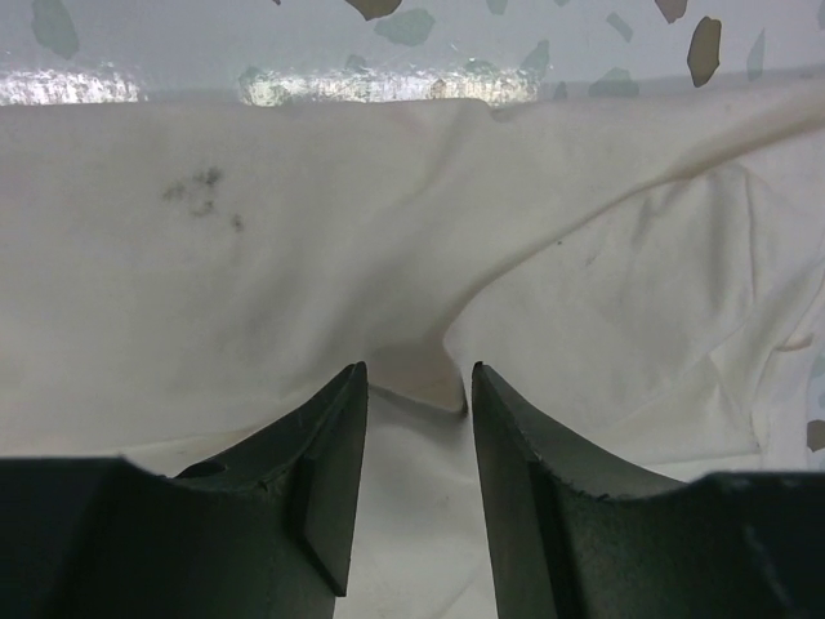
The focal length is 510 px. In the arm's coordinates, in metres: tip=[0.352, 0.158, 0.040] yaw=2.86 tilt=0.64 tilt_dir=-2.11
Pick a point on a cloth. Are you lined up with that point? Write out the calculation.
Cloth: pixel (204, 258)
Spot straight below the gripper: (408, 359)
Offset right in the picture ≈ -0.057 m
Offset up in the picture ≈ 0.036 m
Picture right, in the arm's axes = (cos(yaw), sin(yaw)) = (cos(2.86), sin(2.86)) = (-0.961, 0.278)
Picture up, in the arm's axes = (-sin(yaw), cos(yaw)) = (-0.278, -0.961)
Move = offset right × picture right + offset up × picture up = -0.057 × (-0.961, 0.278) + 0.036 × (-0.278, -0.961) = (0.045, -0.050) m
Goal = tip + move = (0.352, 0.158) + (0.045, -0.050) = (0.397, 0.108) m
Distance to move = √(0.045² + (-0.050)²) = 0.067 m
Lined up (within 0.02 m)? 0.067 ≥ 0.02, so no
